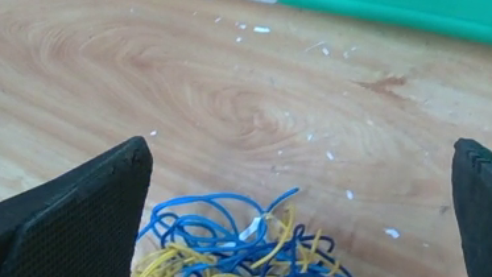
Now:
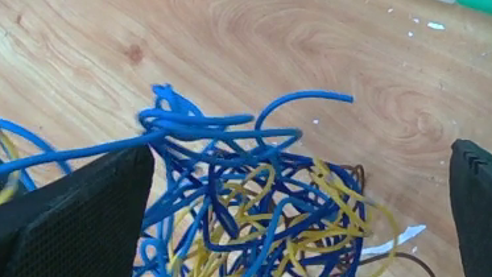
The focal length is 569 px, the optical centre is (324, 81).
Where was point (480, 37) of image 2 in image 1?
[303, 35]
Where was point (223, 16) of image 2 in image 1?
[45, 42]
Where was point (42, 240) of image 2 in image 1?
on the gripper
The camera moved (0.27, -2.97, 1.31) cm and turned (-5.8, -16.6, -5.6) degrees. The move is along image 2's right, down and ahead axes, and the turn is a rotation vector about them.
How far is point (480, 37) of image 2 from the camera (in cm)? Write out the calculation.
Match in image 1: (303, 35)
Lens distortion: small
Corrected for the turn = (303, 35) rotated by (5.8, 16.6, 5.6) degrees = (480, -20)
Parallax in y = -20 - 37 = -57 px
Pixels from centre = -20 - 81 = -101 px
Depth = (focal length · move down - pixels from centre · move ahead) / parallax = (569 · (-2.97) - (-101) · 1.31) / (-57) = (-1689.93 - (-132.31)) / (-57) = -1557.62 / (-57) = 27.3 cm
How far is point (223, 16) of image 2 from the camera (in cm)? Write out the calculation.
Match in image 1: (45, 42)
Lens distortion: small
Corrected for the turn = (45, 42) rotated by (5.8, 16.6, 5.6) degrees = (233, -28)
Parallax in y = -28 - 16 = -44 px
Pixels from centre = -28 - 81 = -109 px
Depth = (focal length · move down - pixels from centre · move ahead) / parallax = (569 · (-2.97) - (-109) · 1.31) / (-44) = (-1689.93 - (-142.79)) / (-44) = -1547.14 / (-44) = 35.2 cm
